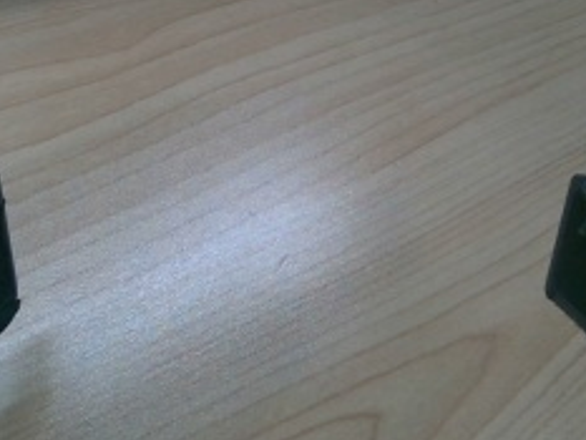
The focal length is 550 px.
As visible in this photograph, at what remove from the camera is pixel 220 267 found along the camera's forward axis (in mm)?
134

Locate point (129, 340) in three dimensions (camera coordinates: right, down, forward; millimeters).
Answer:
(-36, 27, 119)

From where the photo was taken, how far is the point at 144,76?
0.511ft

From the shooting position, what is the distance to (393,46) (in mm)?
191

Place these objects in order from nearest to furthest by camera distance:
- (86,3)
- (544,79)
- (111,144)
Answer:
(111,144)
(86,3)
(544,79)

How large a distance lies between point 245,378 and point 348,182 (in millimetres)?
63

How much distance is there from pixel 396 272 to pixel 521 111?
85 millimetres

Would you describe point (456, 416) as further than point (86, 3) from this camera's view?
No

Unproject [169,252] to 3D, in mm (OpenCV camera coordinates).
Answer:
(-30, 8, 132)

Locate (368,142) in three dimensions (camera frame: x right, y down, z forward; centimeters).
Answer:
(2.2, -2.4, 16.7)

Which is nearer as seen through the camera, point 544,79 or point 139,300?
point 139,300

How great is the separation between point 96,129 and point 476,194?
112mm

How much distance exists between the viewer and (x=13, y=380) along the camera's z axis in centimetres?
10.9

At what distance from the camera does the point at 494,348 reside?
0.474 ft

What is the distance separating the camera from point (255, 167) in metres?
0.151

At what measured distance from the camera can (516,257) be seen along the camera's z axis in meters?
0.161

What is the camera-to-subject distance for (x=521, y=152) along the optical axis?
0.183m

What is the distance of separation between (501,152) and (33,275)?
14.3 cm

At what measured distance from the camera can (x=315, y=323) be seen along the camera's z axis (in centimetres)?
13.4

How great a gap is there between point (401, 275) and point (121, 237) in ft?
0.238

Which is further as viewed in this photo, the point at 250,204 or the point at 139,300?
the point at 250,204

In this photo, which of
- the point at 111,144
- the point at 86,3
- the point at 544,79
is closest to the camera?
the point at 111,144

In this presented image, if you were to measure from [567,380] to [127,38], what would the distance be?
0.505 ft
